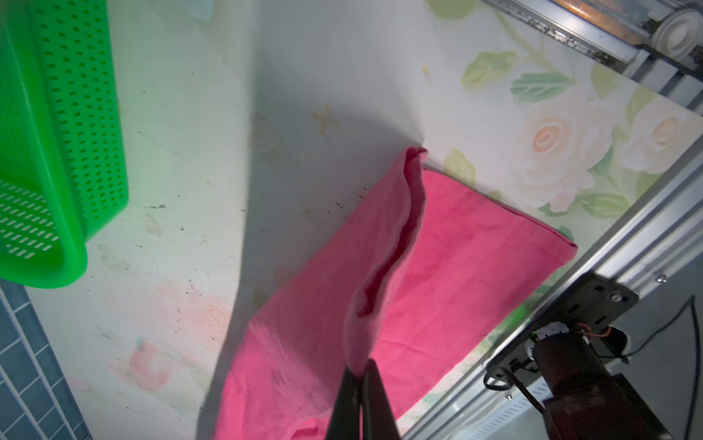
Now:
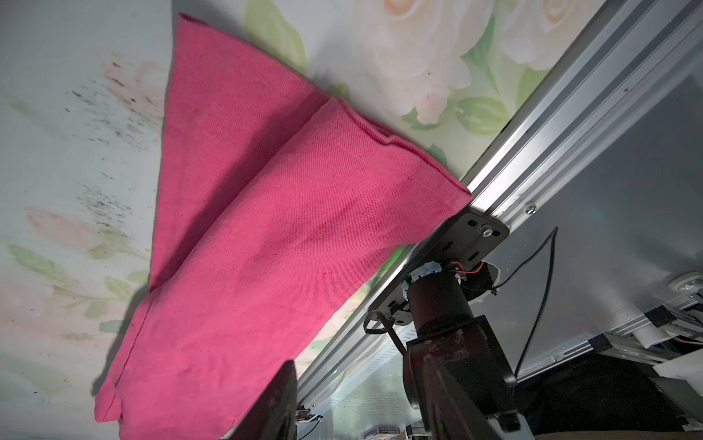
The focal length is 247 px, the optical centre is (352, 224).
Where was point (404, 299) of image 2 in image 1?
[528, 358]
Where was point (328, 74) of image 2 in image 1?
[488, 186]
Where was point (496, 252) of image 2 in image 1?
[625, 317]
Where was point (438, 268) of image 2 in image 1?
[565, 329]
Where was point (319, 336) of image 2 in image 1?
[435, 388]
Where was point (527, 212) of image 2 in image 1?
[657, 281]
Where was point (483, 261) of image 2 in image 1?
[611, 326]
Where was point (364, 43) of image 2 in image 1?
[516, 168]
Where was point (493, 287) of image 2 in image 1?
[623, 355]
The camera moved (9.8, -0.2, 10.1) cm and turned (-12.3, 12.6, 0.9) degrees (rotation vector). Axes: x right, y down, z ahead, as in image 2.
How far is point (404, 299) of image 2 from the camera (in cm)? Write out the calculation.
Match in image 1: (528, 358)
Lens distortion: small, but non-square pixels can throw off triangulation
Estimated depth: about 33.7 cm
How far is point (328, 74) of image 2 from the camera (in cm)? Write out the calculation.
Match in image 1: (488, 186)
Lens distortion: small, but non-square pixels can throw off triangulation
Estimated depth: about 16.3 cm
